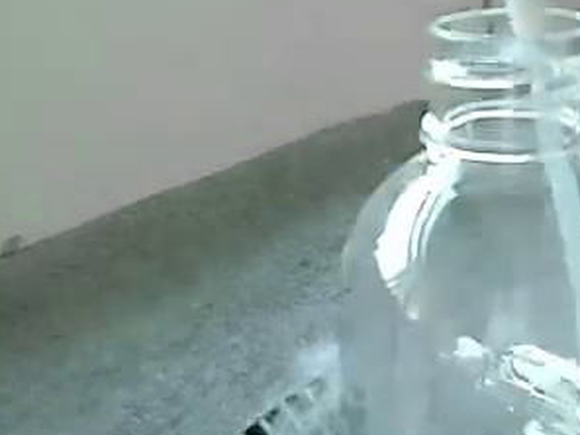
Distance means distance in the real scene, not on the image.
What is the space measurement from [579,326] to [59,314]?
0.37m

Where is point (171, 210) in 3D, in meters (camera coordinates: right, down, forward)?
(-0.069, -0.004, 0.534)

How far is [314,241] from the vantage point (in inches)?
18.94

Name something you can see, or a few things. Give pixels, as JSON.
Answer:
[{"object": "upright clear bottle", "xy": [516, 375]}]

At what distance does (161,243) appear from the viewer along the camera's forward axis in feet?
1.63

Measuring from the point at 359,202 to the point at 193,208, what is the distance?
0.325 feet

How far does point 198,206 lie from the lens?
0.53 meters

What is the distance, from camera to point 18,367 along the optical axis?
1.323ft

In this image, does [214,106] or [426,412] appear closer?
[426,412]

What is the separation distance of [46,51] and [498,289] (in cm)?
42.6

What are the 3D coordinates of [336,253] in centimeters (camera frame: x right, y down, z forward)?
(2.4, 1.9, 46.5)

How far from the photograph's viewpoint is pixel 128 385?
38.2 centimetres

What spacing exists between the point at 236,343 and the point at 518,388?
0.983 feet

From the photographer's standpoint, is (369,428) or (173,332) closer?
(369,428)

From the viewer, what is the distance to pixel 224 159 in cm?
58.3

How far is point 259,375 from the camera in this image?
0.38 meters

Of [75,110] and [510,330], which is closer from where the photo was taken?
[510,330]

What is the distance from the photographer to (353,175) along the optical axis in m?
0.56
